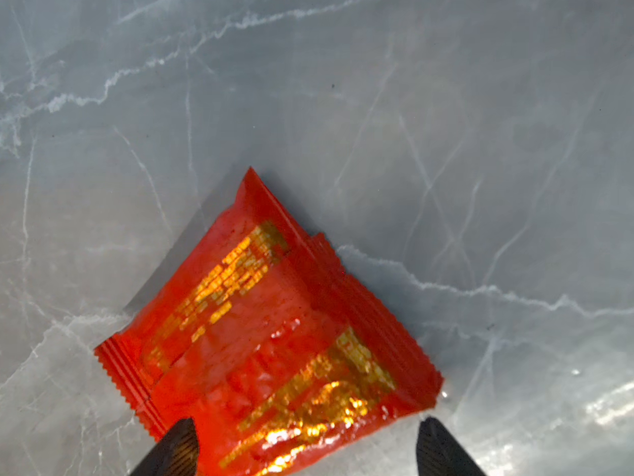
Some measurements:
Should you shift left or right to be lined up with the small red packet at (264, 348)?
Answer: left
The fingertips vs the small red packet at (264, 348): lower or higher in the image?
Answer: lower
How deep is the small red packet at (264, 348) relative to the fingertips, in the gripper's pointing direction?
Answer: 16 millimeters
